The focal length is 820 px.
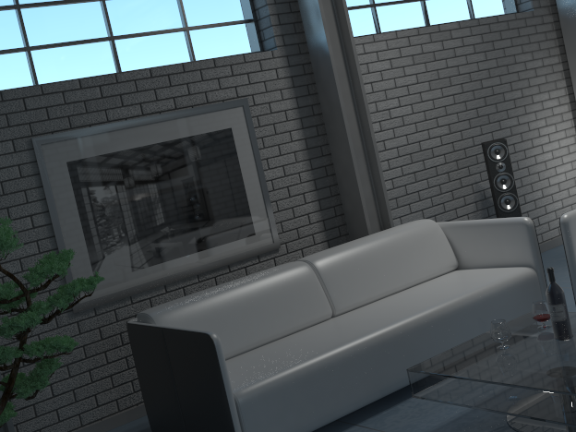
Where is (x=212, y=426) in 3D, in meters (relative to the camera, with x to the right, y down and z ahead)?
(-0.34, 0.95, 3.67)

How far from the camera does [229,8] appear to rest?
18.2 feet

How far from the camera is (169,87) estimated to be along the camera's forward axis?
16.4 ft

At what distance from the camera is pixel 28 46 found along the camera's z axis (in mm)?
4670

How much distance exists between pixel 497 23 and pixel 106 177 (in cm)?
377

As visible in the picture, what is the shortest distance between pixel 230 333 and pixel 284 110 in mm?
1875

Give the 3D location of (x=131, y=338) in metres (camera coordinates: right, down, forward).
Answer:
(-0.80, 0.63, 4.16)

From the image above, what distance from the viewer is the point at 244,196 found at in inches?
208

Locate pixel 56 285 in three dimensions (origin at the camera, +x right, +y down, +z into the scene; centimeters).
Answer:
(-129, 39, 451)

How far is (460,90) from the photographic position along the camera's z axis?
656cm

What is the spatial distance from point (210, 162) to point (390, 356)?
178cm

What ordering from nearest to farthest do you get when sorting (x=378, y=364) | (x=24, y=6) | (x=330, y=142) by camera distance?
(x=378, y=364)
(x=24, y=6)
(x=330, y=142)

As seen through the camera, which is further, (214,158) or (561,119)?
(561,119)

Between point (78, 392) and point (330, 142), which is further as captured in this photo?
point (330, 142)

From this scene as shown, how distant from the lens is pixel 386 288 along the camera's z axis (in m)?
4.86

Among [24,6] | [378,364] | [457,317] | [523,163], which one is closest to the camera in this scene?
[378,364]

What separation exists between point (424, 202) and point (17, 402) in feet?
10.9

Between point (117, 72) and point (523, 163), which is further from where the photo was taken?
point (523, 163)

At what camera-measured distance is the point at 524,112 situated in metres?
7.01

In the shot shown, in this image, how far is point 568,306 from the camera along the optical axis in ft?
17.2

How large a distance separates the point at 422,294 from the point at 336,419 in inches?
42.2

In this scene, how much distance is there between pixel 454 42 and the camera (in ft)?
21.5

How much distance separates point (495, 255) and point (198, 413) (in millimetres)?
2185
